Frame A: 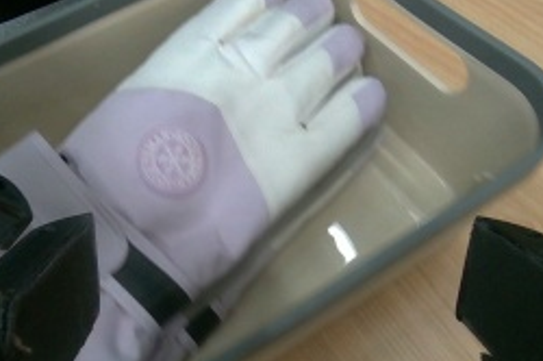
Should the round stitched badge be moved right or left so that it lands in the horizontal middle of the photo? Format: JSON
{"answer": "right"}
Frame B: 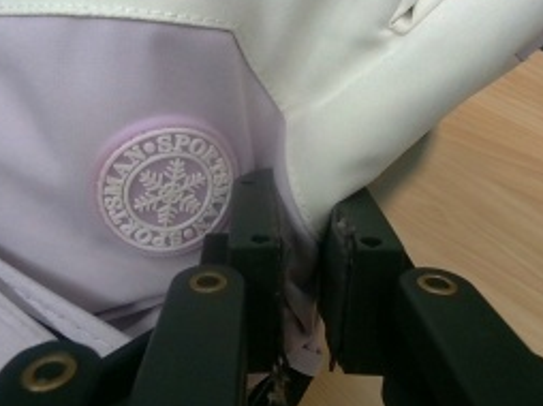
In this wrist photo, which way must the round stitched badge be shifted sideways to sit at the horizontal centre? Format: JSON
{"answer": "right"}
